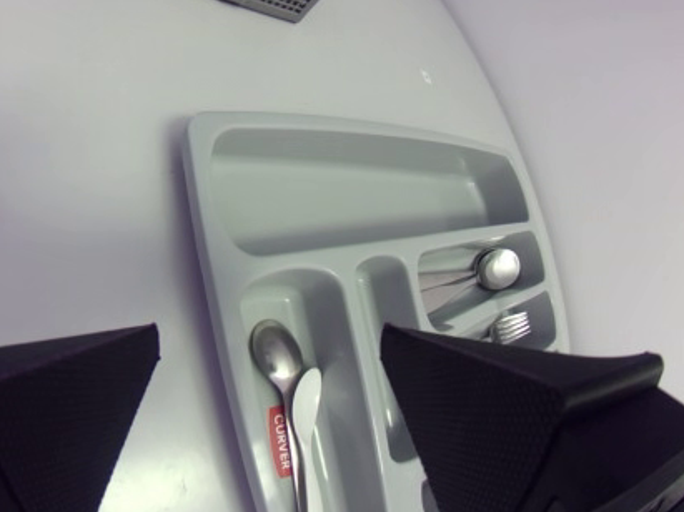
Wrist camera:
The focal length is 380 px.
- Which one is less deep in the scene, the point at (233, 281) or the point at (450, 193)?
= point at (233, 281)
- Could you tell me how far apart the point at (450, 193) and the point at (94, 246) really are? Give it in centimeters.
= 33.2
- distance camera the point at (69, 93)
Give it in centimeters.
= 16.0
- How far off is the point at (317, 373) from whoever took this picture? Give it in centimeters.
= 20.7
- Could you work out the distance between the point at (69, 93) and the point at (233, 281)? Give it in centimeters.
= 14.8
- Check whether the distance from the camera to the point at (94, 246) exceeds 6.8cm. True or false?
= true
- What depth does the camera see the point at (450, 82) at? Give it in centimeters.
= 49.6
